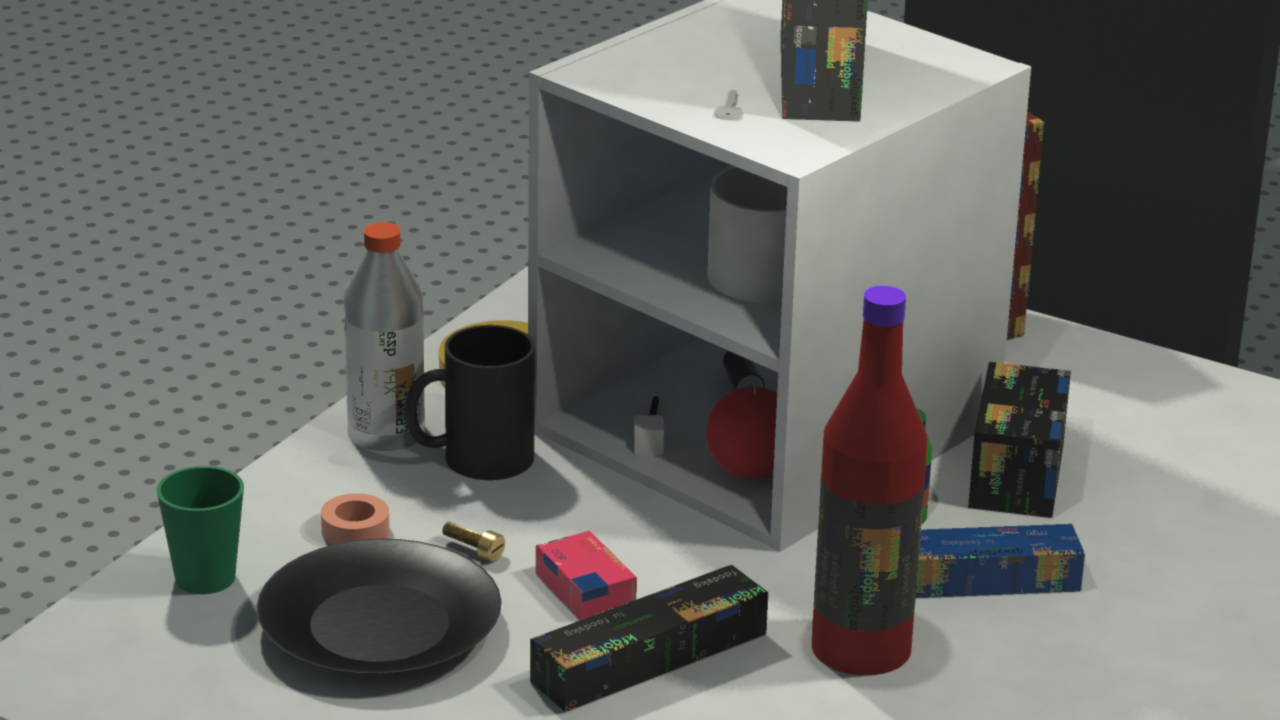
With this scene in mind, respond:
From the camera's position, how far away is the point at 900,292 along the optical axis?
2207mm

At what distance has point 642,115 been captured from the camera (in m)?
2.399

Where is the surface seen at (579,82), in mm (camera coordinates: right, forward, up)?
(-48, 2451, 220)

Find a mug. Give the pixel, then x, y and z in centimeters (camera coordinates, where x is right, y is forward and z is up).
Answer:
(483,402), at (-12.7, 251.4, -3.5)

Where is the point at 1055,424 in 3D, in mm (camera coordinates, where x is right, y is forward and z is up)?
(336, 2504, -52)

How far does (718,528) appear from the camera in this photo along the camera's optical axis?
2.492 metres

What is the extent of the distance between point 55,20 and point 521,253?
47.28 inches

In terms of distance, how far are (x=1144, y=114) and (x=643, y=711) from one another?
199.7cm

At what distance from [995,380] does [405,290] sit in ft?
1.618

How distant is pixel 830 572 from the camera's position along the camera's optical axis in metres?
2.286

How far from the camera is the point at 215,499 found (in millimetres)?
2407

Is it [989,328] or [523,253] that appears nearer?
[989,328]

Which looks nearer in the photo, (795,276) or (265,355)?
(795,276)

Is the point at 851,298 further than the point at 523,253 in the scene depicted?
No

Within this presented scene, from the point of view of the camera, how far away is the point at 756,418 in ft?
8.200

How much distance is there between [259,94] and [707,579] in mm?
2920

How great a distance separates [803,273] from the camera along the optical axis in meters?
2.352

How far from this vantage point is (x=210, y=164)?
4.886 m
